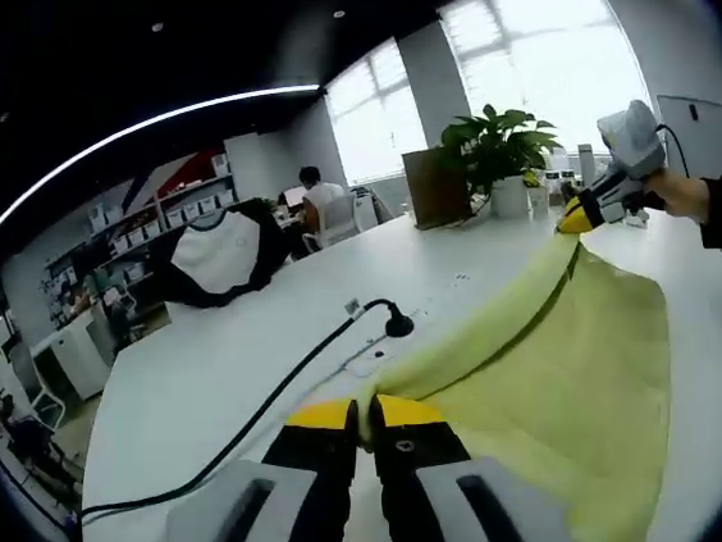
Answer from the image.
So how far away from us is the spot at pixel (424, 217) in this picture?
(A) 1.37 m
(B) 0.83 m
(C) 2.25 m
B
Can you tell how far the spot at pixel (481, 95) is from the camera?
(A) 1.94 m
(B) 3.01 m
A
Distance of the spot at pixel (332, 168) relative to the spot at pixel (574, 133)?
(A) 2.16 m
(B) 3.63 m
B
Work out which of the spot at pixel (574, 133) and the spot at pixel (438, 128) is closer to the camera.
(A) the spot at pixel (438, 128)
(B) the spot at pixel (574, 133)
B
